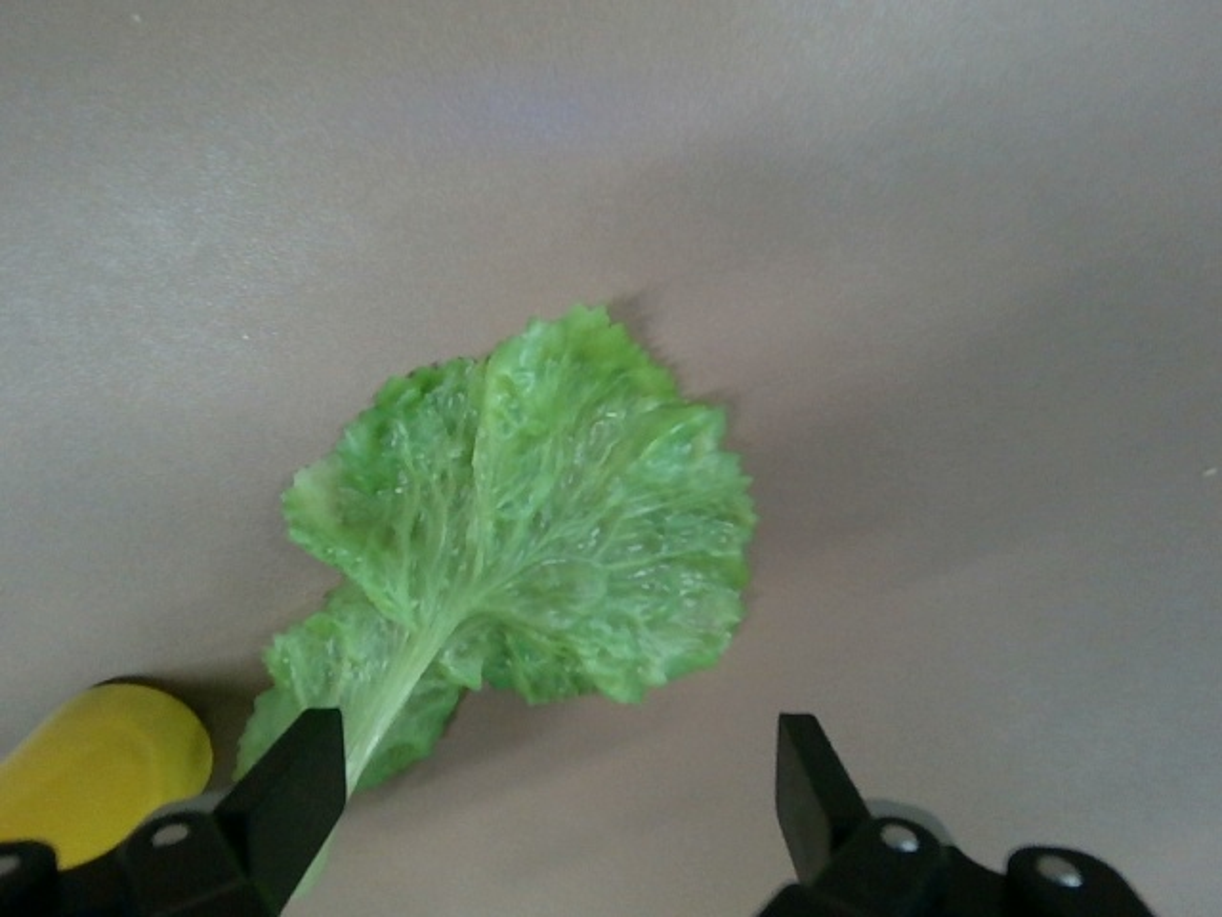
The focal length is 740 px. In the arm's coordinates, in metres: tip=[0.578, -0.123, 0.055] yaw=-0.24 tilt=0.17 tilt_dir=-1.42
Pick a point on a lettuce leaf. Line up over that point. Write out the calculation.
Lettuce leaf: at (526, 545)
Spot straight below the gripper: (565, 648)
Error right in the picture ≈ -0.009 m
Error up in the picture ≈ 0.030 m
Picture right, in the arm's axes = (cos(yaw), sin(yaw)) = (cos(-0.24), sin(-0.24)) = (0.971, -0.238)
Picture up, in the arm's axes = (-sin(yaw), cos(yaw)) = (0.238, 0.971)
Move = error right * picture right + error up * picture up = -0.009 * (0.971, -0.238) + 0.030 * (0.238, 0.971) = (-0.002, 0.031) m
Goal = tip + move = (0.578, -0.123) + (-0.002, 0.031) = (0.576, -0.092) m
Distance to move = sqrt((-0.002)^2 + 0.031^2) = 0.031 m
Lined up before the move (within 0.02 m)? 0.031 >= 0.02, so no
